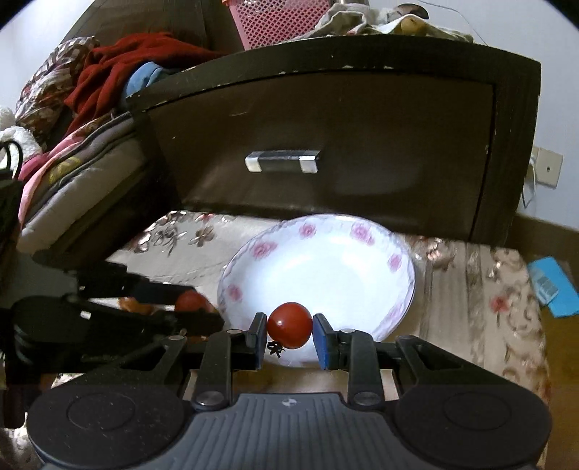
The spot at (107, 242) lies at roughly 0.384 meters from the camera.
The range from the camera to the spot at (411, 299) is 0.194 meters.
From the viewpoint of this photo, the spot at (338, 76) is 0.212 meters away.
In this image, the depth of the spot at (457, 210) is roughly 0.249 meters.
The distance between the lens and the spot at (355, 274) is 0.263 meters.
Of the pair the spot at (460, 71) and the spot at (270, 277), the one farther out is the spot at (270, 277).
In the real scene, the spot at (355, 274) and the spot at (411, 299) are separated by 0.076 meters, point to point.
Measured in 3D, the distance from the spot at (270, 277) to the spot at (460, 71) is 0.278 meters.
